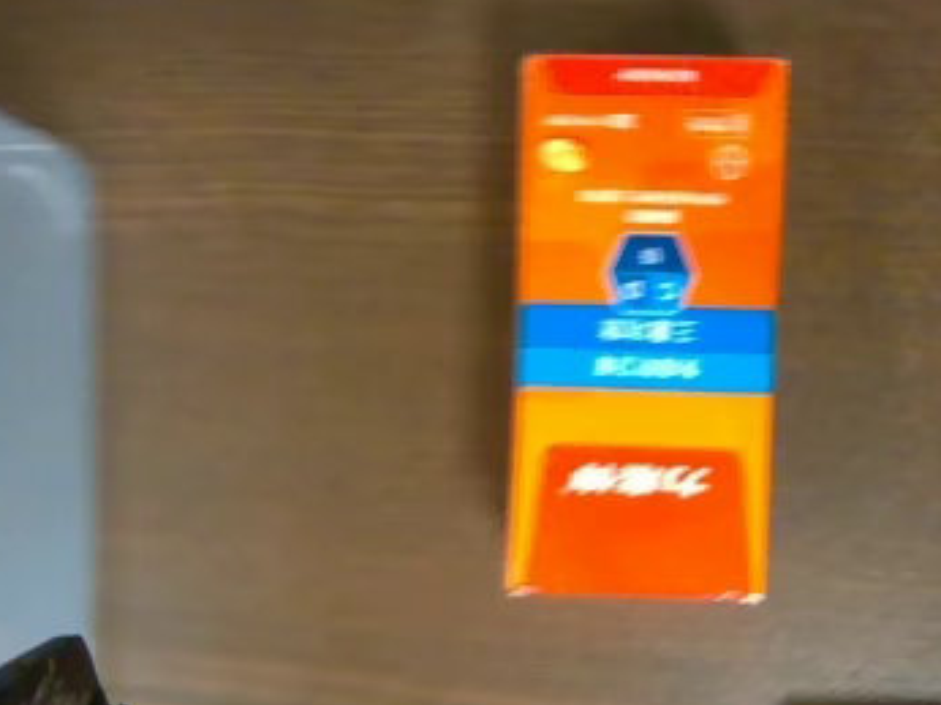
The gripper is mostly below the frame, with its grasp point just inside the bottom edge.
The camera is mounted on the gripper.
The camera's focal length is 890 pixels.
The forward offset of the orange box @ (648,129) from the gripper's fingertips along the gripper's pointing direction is 171mm.
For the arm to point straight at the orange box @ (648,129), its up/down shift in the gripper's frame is 29mm up.
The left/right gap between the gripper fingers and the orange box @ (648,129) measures 33mm to the right.
